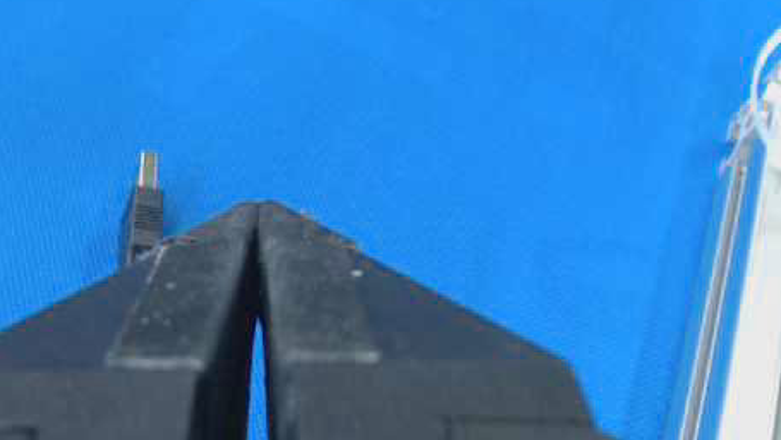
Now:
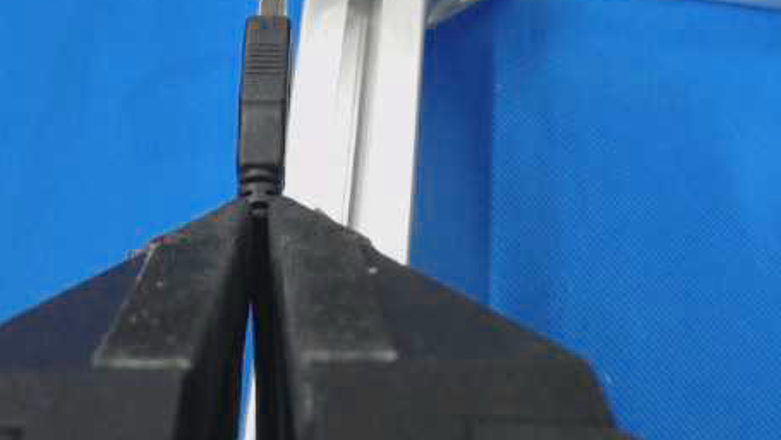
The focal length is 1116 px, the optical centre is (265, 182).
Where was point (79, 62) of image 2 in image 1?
[513, 212]
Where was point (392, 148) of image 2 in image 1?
out of view
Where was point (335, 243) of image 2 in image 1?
on the gripper
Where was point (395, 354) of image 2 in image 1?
on the gripper
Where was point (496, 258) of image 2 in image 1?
out of view
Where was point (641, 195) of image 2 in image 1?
out of view
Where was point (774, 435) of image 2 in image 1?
out of view
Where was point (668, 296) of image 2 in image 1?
out of view
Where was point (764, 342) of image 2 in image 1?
out of view
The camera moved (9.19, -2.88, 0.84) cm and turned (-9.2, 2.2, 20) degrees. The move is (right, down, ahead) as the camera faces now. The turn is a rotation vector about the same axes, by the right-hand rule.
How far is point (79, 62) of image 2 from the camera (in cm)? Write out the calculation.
Same point in image 1: (513, 212)
Lens distortion: small
Without the rotation = (513, 212) rotated by (9.2, -2.2, -20) degrees = (437, -44)
Shift in x = 437 - 79 = 358 px
Pixels from centre = 437 - 265 = 172 px
Depth = (focal length * move right - pixels from centre * move ahead) / shift = (1116 * 9.19 - 172 * 0.84) / 358 = (10256.04 - 144.48) / 358 = 10111.56 / 358 = 28.2 cm
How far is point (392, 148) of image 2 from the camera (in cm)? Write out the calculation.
Same point in image 1: out of view, so can't triangulate
Estimated depth: about 24.6 cm
